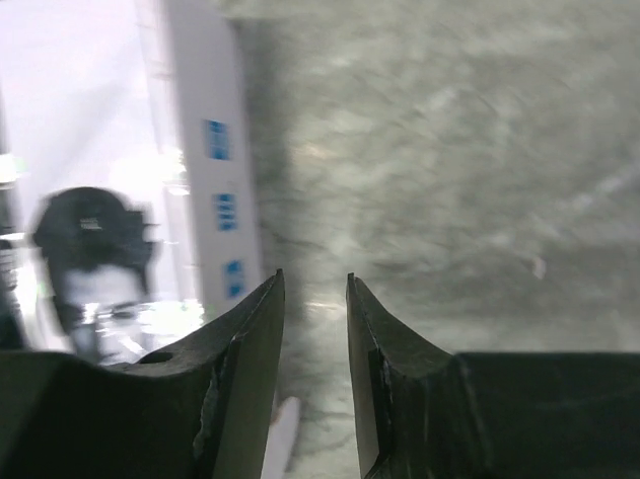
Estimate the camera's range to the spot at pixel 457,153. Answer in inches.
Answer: 6.8
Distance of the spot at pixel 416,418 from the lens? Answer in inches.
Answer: 1.6
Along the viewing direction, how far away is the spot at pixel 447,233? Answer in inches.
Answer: 7.1
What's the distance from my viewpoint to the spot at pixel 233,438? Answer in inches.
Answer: 2.9
